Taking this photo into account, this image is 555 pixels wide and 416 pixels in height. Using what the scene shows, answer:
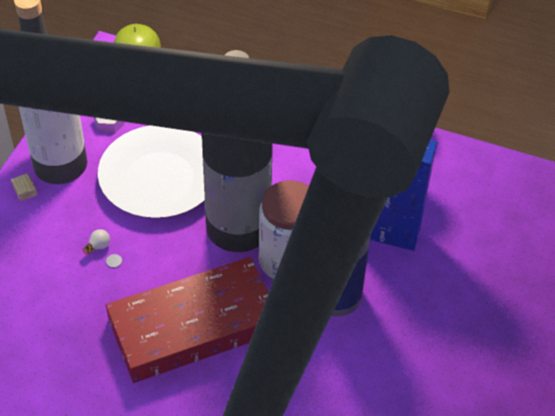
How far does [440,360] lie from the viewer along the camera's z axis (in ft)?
4.574

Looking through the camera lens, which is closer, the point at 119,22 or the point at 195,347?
the point at 195,347

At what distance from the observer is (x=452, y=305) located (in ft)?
4.744

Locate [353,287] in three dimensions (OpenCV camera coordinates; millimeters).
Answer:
(94, 98, 1388)

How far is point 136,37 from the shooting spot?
165.3cm

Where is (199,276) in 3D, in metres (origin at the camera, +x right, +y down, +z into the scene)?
(-0.098, 0.086, 1.423)

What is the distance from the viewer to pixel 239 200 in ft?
4.614

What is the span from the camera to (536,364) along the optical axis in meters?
1.394

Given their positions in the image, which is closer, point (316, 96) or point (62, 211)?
point (316, 96)

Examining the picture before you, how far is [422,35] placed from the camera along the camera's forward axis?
10.260ft

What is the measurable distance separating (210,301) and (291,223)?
0.475 feet

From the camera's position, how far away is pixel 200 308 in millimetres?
1392

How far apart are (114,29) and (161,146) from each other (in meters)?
1.602

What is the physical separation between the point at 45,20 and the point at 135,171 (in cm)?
169.7

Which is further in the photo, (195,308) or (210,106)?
(195,308)

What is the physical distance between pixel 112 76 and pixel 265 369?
301mm

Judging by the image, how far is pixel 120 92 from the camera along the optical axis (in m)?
0.709
